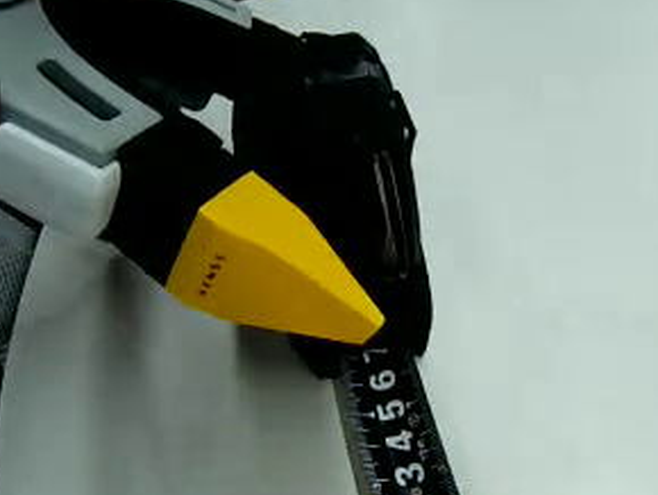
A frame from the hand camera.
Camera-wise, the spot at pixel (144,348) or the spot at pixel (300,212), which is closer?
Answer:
The spot at pixel (300,212) is closer to the camera.
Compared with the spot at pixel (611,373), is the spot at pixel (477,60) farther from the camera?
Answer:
yep
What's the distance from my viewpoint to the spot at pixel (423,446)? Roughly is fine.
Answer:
The camera is 113 mm from the spot at pixel (423,446).
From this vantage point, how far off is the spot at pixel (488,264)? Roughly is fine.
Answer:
About 173 mm from the camera.
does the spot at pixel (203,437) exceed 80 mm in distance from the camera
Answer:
yep
